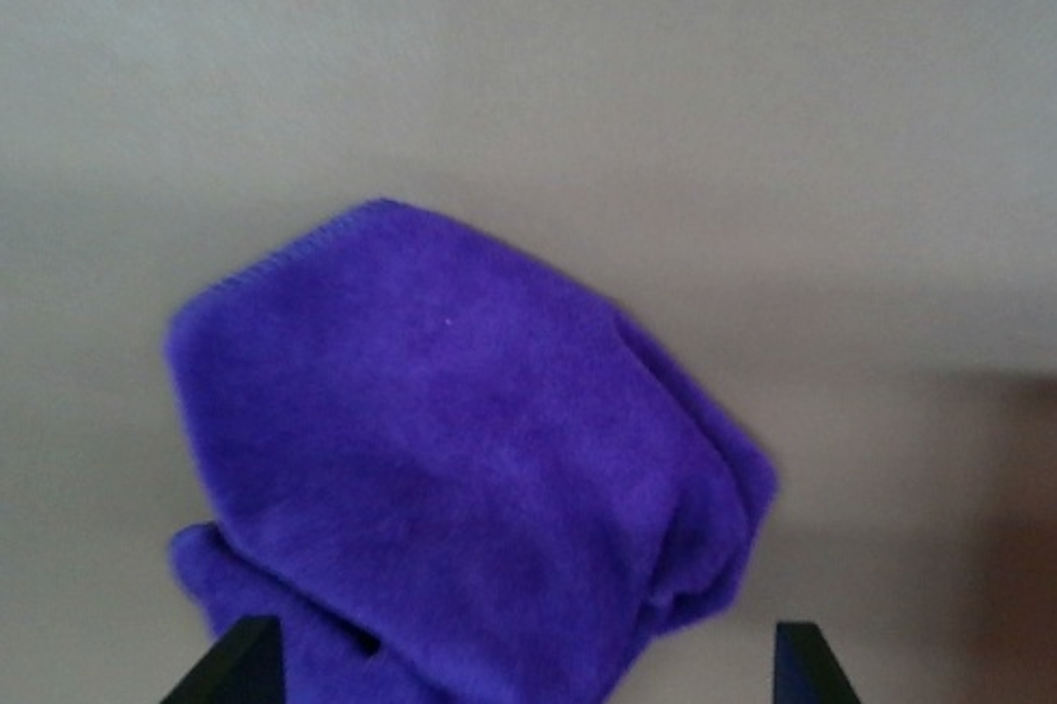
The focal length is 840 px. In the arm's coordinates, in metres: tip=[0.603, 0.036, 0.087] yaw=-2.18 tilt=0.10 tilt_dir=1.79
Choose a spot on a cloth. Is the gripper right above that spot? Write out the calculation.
Cloth: pixel (469, 480)
Where the gripper would land: (567, 499)
Offset right in the image ≈ -0.029 m
Offset up in the image ≈ 0.004 m
Image right, in the arm's axes = (cos(yaw), sin(yaw)) = (cos(-2.18), sin(-2.18)) = (-0.572, -0.820)
Image up, in the arm's axes = (-sin(yaw), cos(yaw)) = (0.820, -0.572)
Move = offset right * image right + offset up * image up = -0.029 * (-0.572, -0.820) + 0.004 * (0.820, -0.572) = (0.020, 0.021) m
New position = tip + move = (0.603, 0.036) + (0.020, 0.021) = (0.623, 0.057) m
Length of the move = sqrt(0.020^2 + 0.021^2) = 0.029 m
Lined up (within 0.02 m)? 0.029 >= 0.02, so no
